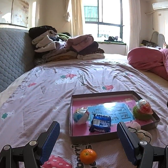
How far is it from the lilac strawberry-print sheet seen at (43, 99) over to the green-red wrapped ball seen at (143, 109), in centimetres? 43.2 centimetres
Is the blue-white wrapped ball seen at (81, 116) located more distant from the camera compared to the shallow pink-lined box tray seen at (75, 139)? yes
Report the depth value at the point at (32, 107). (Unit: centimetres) 39.0 centimetres
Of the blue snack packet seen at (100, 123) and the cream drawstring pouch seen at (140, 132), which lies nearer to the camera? the cream drawstring pouch
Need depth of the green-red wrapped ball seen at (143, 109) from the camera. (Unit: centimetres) 28.0 centimetres
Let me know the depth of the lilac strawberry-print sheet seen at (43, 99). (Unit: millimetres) 448 millimetres
